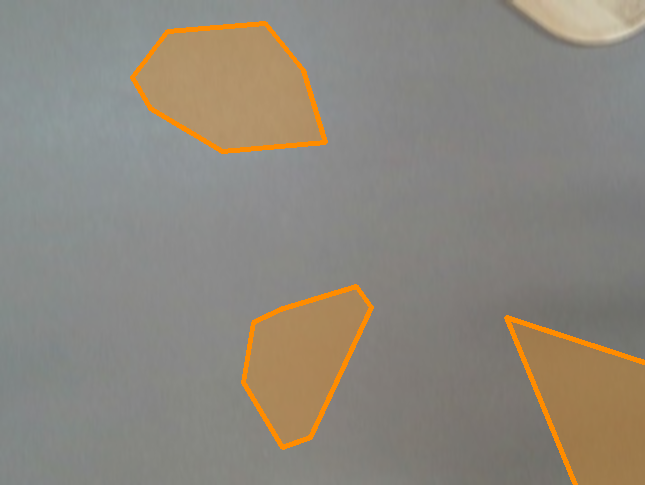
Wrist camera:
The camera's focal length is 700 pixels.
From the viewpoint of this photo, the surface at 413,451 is 628 mm away.
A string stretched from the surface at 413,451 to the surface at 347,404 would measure 74 mm.
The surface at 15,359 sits 664 mm from the camera.
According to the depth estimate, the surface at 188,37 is 604 mm from the camera.
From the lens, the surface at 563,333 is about 596 mm away.
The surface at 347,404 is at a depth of 630 mm.
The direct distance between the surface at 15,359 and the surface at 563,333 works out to 495 mm.
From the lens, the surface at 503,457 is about 618 mm away.
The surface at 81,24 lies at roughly 614 mm from the camera.
